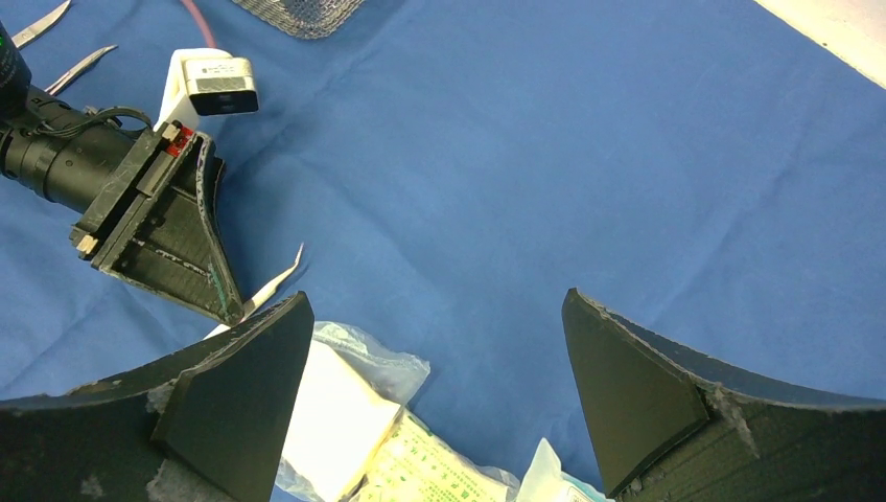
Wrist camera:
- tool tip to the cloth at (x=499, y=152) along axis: 21.2 cm
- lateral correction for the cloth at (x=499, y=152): Right
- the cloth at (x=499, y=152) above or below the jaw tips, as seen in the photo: Above
